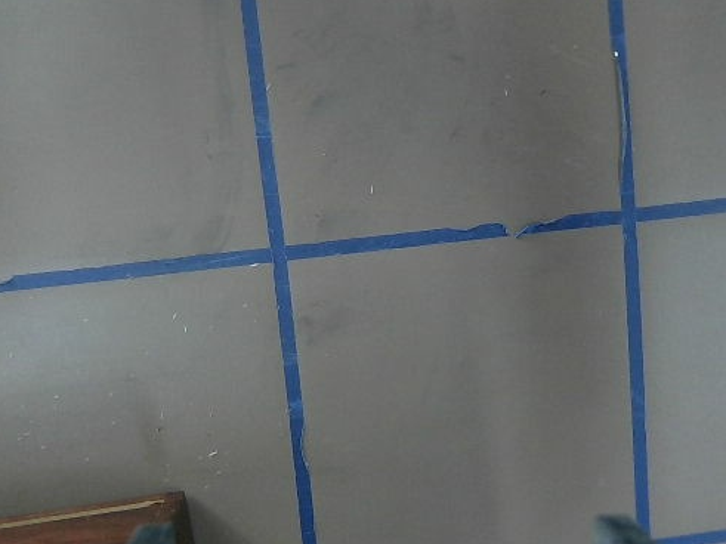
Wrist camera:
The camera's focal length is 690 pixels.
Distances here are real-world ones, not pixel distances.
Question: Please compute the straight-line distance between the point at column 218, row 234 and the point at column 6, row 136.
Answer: About 14.7 centimetres.

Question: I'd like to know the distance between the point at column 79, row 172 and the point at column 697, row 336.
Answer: About 43.2 centimetres.

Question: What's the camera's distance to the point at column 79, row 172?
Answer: About 43.5 centimetres.

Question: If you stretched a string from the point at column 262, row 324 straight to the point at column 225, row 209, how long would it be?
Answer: About 8.0 centimetres.

